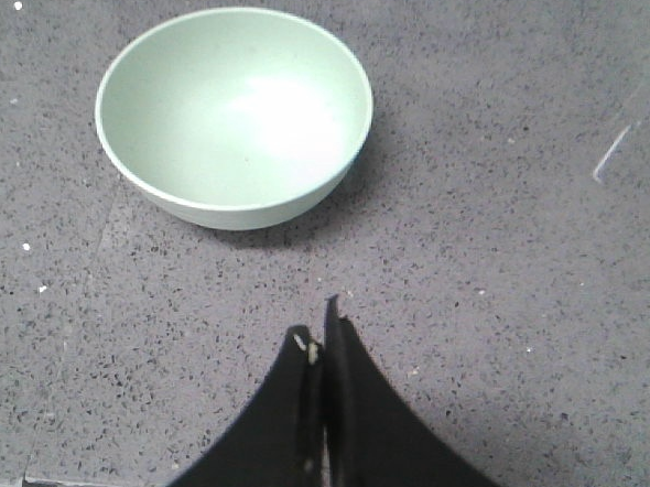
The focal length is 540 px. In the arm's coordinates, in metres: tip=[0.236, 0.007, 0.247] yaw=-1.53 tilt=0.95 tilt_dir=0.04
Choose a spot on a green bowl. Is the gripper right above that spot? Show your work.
Green bowl: at (233, 111)
Going straight down, the gripper lands at: (323, 472)
Gap right in the picture ≈ -0.052 m
Gap up in the picture ≈ 0.198 m
Picture right, in the arm's axes = (cos(yaw), sin(yaw)) = (cos(-1.53), sin(-1.53)) = (0.041, -0.999)
Picture up, in the arm's axes = (-sin(yaw), cos(yaw)) = (0.999, 0.041)
Move = gap right · picture right + gap up · picture up = -0.052 · (0.041, -0.999) + 0.198 · (0.999, 0.041) = (0.196, 0.060) m
New position = tip + move = (0.236, 0.007) + (0.196, 0.060) = (0.432, 0.067) m
Distance to move = √(0.196² + 0.060²) = 0.205 m
Lined up (within 0.02 m)? 0.205 ≥ 0.02, so no
